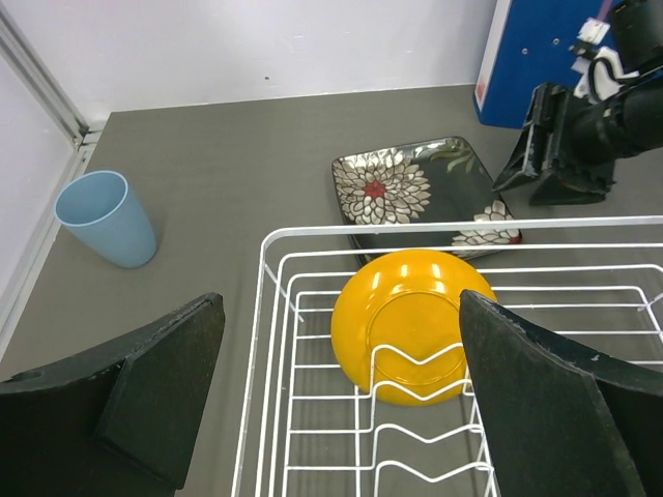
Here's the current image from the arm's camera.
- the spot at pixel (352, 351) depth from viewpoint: 35.6 cm
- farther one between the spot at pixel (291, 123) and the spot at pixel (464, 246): the spot at pixel (291, 123)
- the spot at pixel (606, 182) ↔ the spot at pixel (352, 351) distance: 30.9 cm
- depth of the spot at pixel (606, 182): 40.7 cm
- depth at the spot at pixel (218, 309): 14.5 cm
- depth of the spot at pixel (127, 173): 59.5 cm
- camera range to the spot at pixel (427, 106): 63.5 cm
